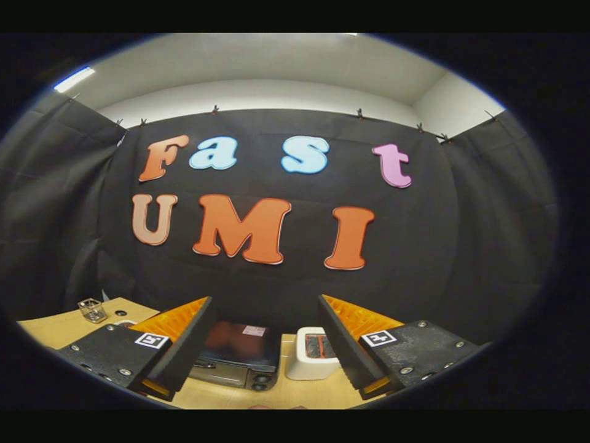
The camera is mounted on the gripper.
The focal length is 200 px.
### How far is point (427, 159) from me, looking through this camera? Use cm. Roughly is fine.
Its depth is about 88 cm.

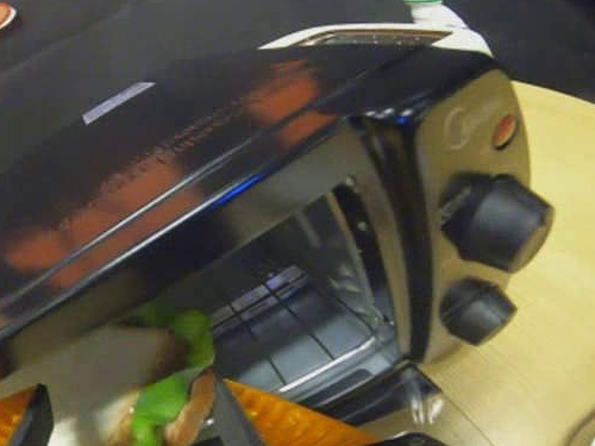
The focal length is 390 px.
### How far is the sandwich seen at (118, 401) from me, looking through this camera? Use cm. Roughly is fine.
Its depth is about 14 cm.

